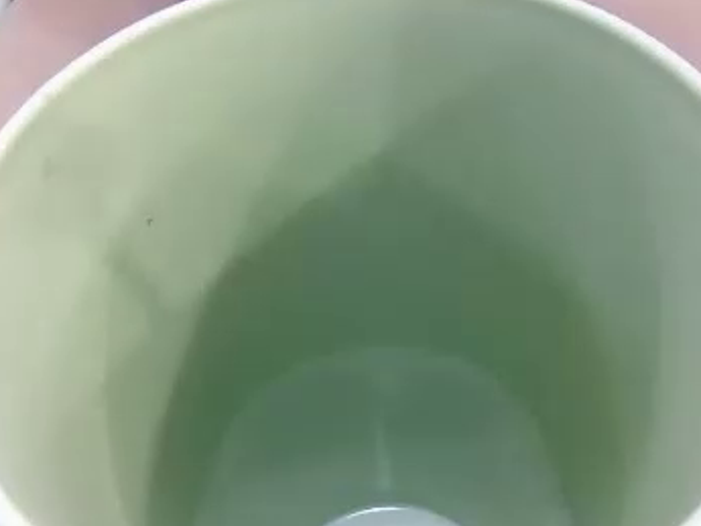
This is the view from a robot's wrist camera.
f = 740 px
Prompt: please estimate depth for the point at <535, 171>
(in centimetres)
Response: 12.5cm

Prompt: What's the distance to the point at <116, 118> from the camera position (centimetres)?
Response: 10.9cm

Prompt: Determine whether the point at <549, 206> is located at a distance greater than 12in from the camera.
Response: no

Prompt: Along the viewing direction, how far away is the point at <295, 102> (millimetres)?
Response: 126mm

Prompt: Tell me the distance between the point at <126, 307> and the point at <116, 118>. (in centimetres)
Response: 3.2cm

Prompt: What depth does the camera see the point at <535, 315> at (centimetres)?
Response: 14.1cm

